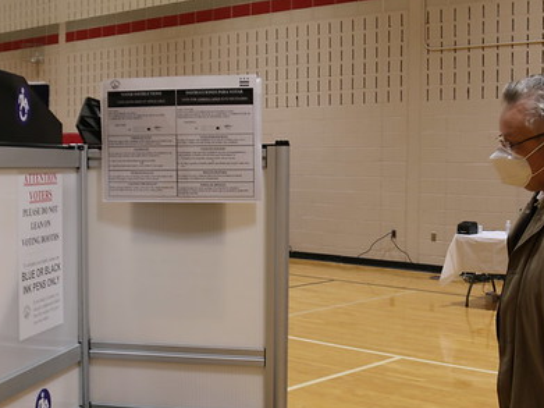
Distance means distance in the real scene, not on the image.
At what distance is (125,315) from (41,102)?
648 mm

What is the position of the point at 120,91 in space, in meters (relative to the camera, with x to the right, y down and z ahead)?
(-0.41, -0.30, 2.42)

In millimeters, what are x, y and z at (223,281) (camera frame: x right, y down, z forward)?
(-136, 216, 2486)

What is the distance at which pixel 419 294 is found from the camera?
384 inches

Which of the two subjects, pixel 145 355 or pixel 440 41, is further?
pixel 440 41

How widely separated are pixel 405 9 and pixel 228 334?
9614 mm

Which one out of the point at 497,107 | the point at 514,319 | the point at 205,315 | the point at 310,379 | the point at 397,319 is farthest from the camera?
the point at 497,107

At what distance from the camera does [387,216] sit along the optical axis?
11838 mm

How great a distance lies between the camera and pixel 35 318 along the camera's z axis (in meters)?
2.25

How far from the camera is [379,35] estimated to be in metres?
11.8

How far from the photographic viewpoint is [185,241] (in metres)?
2.50

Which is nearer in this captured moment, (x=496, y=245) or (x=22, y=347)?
(x=22, y=347)

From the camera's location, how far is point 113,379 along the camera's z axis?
2.59 metres

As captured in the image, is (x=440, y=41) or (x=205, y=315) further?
(x=440, y=41)

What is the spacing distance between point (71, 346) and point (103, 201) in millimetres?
418

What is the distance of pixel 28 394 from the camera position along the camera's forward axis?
7.27ft

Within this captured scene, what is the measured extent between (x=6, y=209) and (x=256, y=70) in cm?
1139

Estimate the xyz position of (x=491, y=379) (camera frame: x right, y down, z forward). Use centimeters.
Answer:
(144, 116, 598)

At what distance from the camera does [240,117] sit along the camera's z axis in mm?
2370

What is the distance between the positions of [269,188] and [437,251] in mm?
9196

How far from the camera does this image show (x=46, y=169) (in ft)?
7.48

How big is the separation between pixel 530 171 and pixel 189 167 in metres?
0.86

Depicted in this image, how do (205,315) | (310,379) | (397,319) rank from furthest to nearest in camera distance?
1. (397,319)
2. (310,379)
3. (205,315)
